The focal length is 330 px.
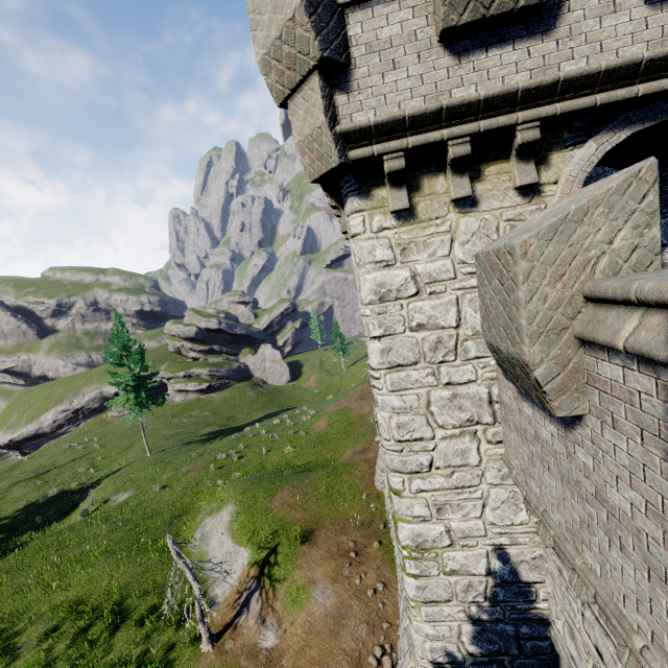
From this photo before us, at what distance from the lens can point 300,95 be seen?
211 inches

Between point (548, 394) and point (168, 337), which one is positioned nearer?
point (548, 394)

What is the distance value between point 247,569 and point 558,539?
46.5 ft

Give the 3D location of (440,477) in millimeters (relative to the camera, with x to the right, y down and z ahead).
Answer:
(2034, 2729, 6352)

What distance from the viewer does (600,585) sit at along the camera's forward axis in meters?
3.49

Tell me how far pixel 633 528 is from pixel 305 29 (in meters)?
6.85

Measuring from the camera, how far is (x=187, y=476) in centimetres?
2684

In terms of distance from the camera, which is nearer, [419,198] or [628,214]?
[628,214]

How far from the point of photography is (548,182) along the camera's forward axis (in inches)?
212

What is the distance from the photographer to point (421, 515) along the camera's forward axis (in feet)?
21.4

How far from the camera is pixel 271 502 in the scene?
1748 centimetres

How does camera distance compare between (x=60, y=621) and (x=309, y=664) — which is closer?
(x=309, y=664)

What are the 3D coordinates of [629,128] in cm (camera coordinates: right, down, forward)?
(449, -311, 507)

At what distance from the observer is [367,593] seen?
12.1 meters

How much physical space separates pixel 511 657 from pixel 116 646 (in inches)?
592

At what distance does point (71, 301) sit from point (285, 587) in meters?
84.4

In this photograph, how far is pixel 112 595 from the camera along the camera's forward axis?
15.7 meters

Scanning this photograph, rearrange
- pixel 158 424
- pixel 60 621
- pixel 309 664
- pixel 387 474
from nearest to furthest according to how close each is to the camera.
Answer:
1. pixel 387 474
2. pixel 309 664
3. pixel 60 621
4. pixel 158 424

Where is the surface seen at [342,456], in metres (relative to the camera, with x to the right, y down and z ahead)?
(0.61, 8.37, 22.80)

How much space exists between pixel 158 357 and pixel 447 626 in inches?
2744

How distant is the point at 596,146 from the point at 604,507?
16.9 ft

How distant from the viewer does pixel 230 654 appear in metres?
11.6

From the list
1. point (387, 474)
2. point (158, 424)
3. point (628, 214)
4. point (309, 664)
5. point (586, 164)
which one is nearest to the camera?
point (628, 214)
